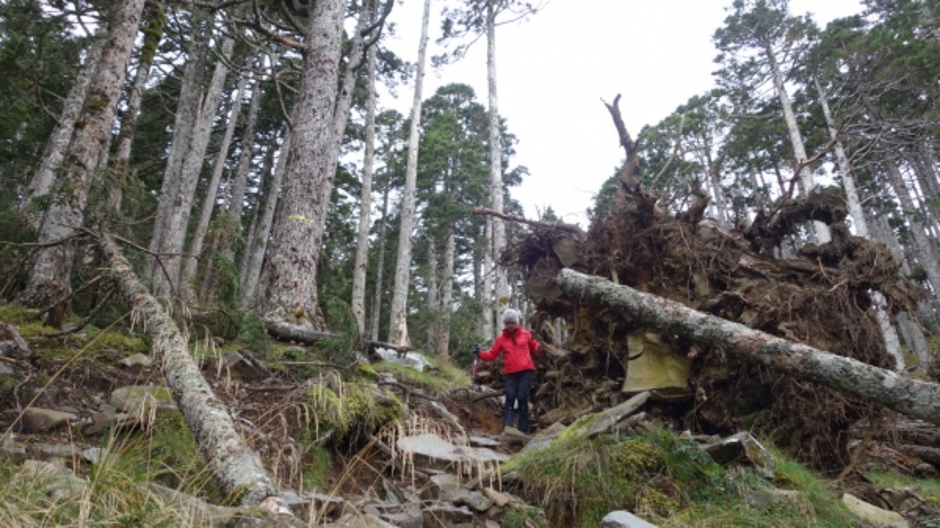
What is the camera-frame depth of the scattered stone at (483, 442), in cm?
519.1
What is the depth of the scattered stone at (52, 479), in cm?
228.1
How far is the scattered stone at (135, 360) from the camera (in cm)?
454.7
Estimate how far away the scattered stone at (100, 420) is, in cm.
346.3
